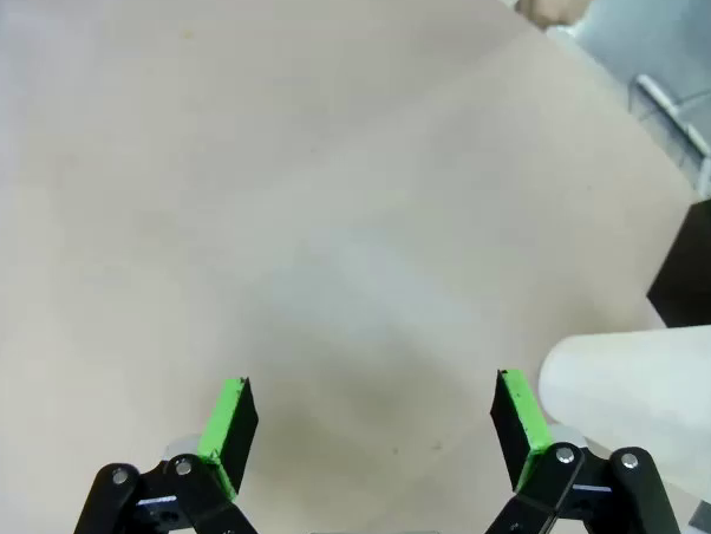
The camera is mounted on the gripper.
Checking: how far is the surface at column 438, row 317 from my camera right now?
Roughly 0.255m.
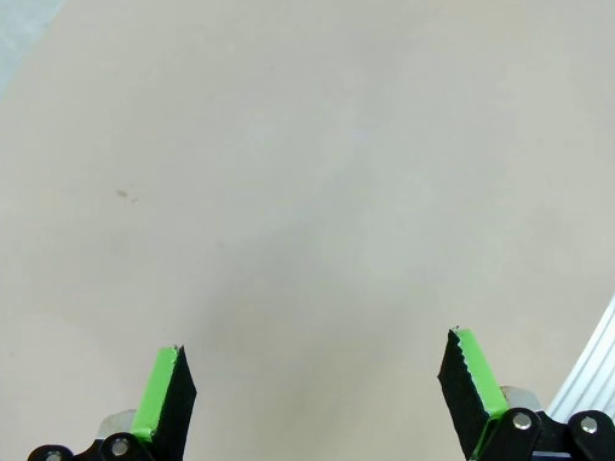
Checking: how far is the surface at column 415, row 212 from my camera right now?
Roughly 0.350m.
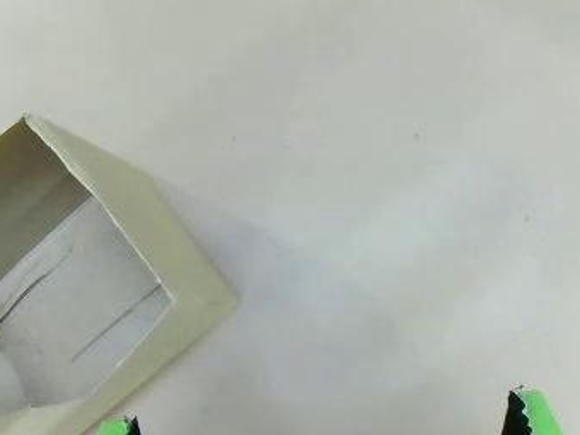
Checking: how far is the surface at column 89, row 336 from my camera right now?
Roughly 0.272m.
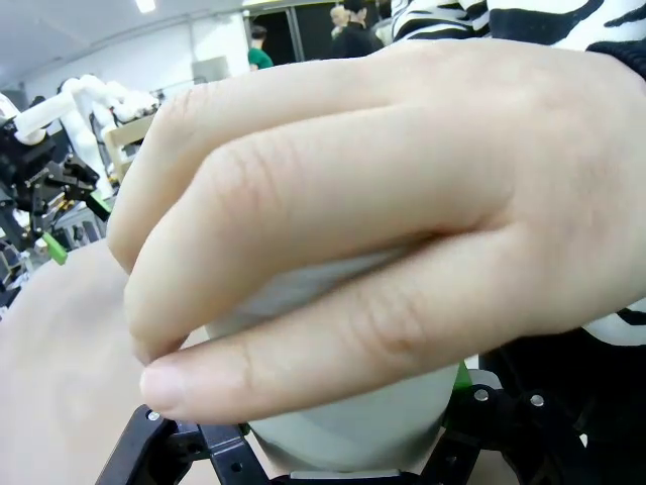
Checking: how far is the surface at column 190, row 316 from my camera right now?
Roughly 0.062m.
